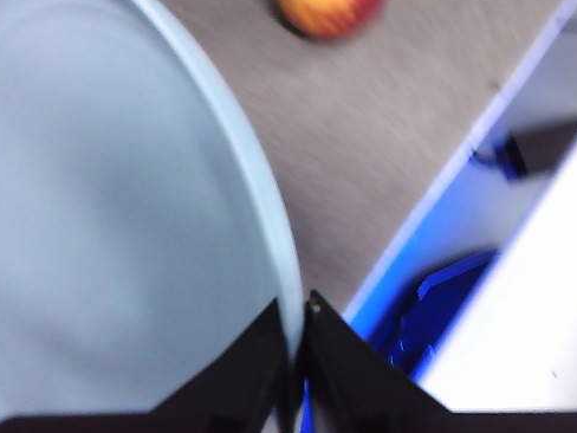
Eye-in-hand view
Between the blue plate located at x=66, y=188 and the spot at x=330, y=90, the more distant from the lens is the spot at x=330, y=90.
Between the spot at x=556, y=19 and the spot at x=5, y=4, the more distant from the lens is the spot at x=556, y=19.
Between the spot at x=357, y=387 and the spot at x=452, y=157, the more distant from the lens is the spot at x=452, y=157.
